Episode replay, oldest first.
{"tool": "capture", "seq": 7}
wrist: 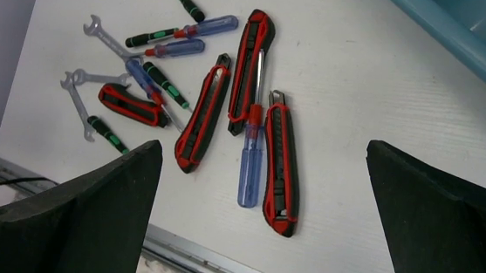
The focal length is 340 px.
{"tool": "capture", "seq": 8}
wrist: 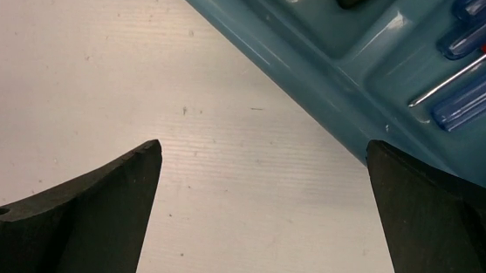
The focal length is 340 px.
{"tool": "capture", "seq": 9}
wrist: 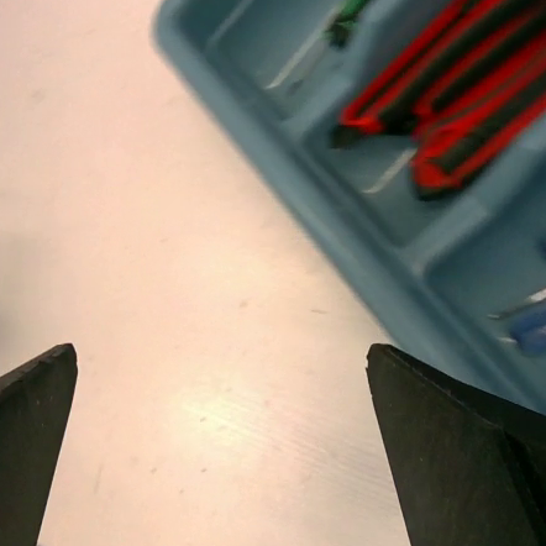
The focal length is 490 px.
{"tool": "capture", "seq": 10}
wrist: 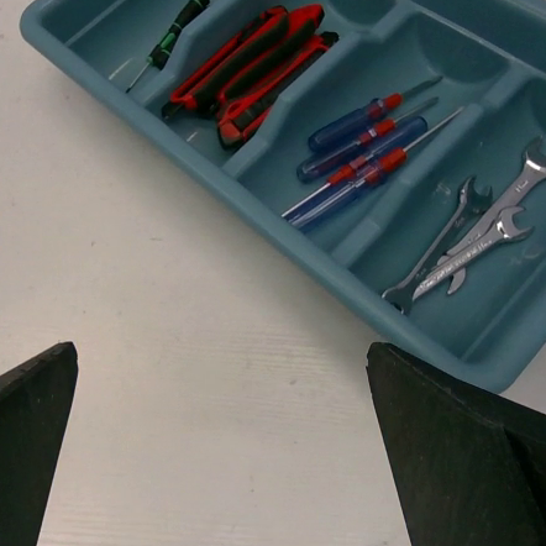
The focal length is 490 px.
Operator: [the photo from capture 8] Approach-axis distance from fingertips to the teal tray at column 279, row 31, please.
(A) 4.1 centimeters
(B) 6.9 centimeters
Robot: B
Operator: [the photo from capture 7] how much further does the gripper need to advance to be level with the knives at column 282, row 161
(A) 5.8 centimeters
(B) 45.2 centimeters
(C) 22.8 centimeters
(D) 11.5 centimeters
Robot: D
